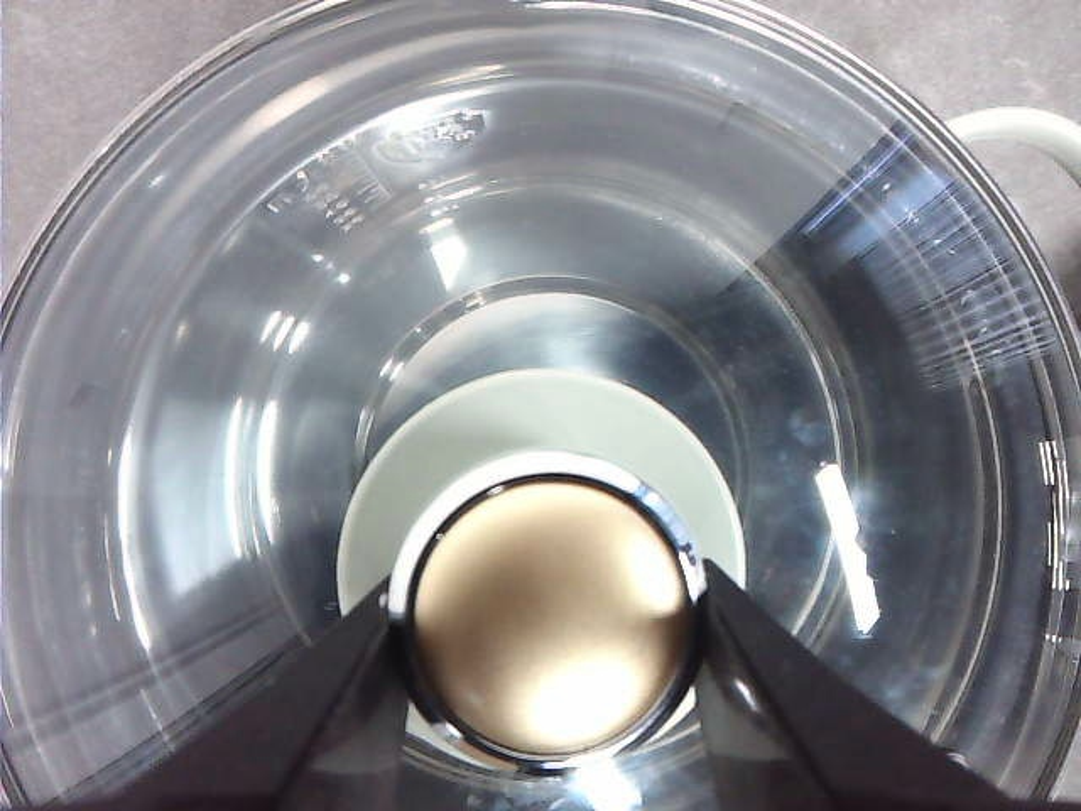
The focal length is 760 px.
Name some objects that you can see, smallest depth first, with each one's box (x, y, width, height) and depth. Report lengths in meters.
- white plate: [338, 370, 407, 243]; 0.124 m
- clear glass bowl: [2, 0, 1079, 801]; 0.203 m

